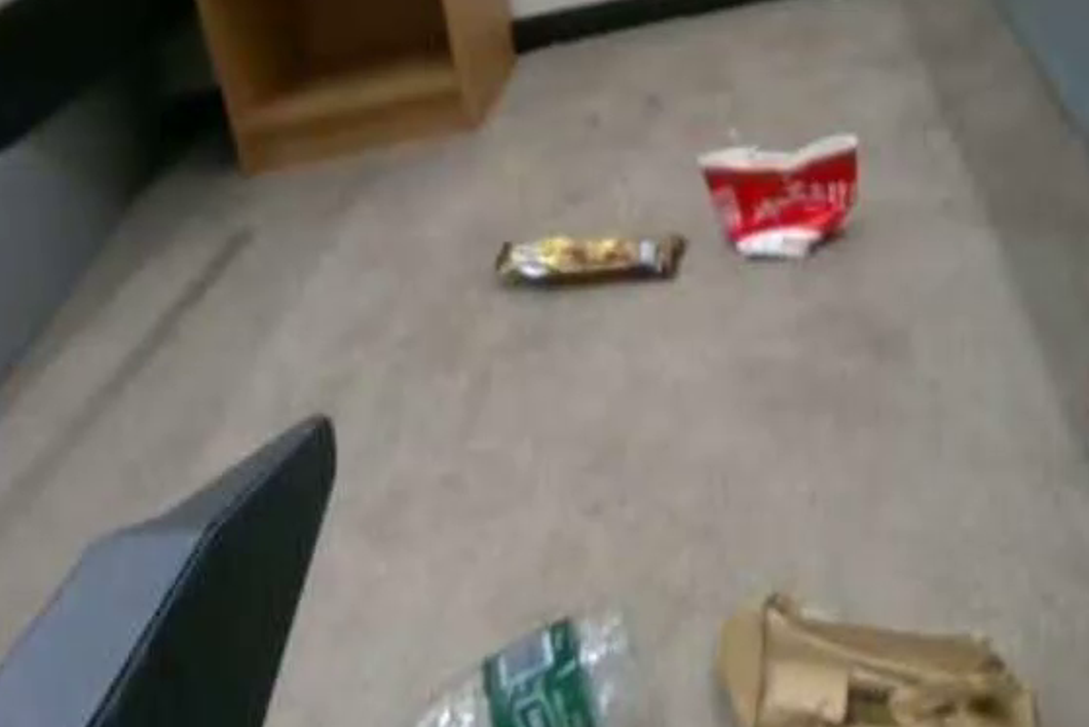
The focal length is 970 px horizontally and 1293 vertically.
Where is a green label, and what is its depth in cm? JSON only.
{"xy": [536, 683], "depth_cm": 53.1}
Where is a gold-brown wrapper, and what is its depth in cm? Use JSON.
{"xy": [556, 258], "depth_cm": 105.5}
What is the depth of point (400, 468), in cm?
83.9
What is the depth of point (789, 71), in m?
1.403
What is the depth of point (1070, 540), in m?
0.620
